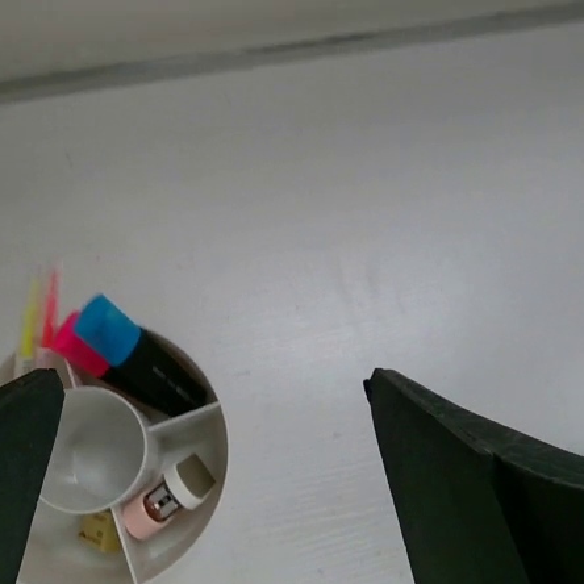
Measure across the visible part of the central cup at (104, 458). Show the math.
Physical size ~ 5.7 cm
Opposite edges: (92, 511), (120, 396)
Size in the image = sqrt((120 - 92)**2 + (511 - 396)**2) = 118 px
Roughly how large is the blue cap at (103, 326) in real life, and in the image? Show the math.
Physical size ~ 3.5 cm
Opposite edges: (82, 309), (132, 351)
Size in the image = sqrt((132 - 82)**2 + (351 - 309)**2) = 65 px
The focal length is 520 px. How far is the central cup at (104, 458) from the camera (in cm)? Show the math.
Depth = focal length * physical size / size in the image = 520 * 5.7 / 118 = 25.1 cm
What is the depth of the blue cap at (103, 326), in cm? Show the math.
Depth = focal length * physical size / size in the image = 520 * 3.5 / 65 = 28.0 cm
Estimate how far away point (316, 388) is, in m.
0.389
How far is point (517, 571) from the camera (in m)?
0.073
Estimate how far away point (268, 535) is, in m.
0.359
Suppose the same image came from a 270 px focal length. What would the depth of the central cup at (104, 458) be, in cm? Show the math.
Depth = focal length * physical size / size in the image = 270 * 5.7 / 118 = 13.0 cm
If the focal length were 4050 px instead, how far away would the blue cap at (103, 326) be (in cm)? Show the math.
Depth = focal length * physical size / size in the image = 4050 * 3.5 / 65 = 218.1 cm
